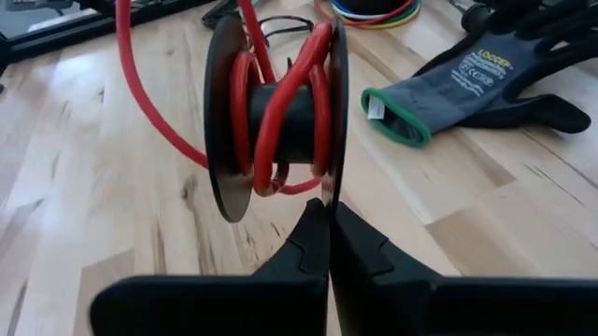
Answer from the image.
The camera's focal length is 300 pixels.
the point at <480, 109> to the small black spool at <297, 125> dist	24.2 centimeters
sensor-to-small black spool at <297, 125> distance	10.1 centimeters
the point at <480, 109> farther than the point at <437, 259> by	6.5 centimeters
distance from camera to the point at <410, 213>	23.3 centimeters
